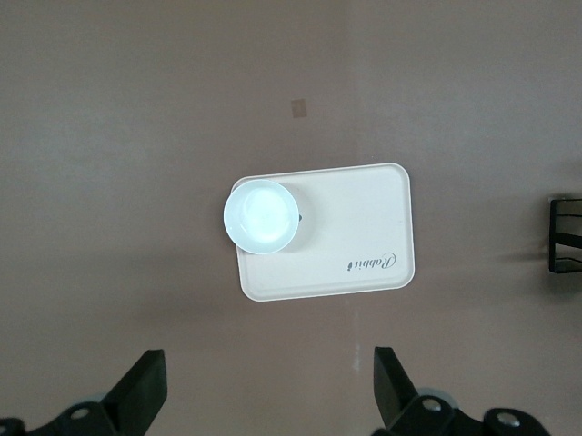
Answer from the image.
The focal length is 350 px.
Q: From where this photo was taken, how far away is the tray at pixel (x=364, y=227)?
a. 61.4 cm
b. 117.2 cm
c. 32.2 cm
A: a. 61.4 cm
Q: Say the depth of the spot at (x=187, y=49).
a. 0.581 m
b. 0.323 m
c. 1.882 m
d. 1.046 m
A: a. 0.581 m
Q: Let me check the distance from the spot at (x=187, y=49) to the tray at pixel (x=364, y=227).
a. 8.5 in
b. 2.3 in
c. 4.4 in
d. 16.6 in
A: d. 16.6 in
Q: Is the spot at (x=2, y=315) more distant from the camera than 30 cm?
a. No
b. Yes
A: b. Yes
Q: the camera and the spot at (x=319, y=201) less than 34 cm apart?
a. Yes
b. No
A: b. No
